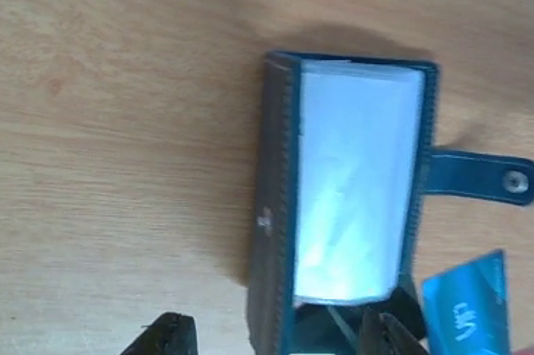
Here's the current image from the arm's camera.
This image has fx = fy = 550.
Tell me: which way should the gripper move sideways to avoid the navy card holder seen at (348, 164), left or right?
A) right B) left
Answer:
B)
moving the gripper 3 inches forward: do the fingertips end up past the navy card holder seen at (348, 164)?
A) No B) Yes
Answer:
A)
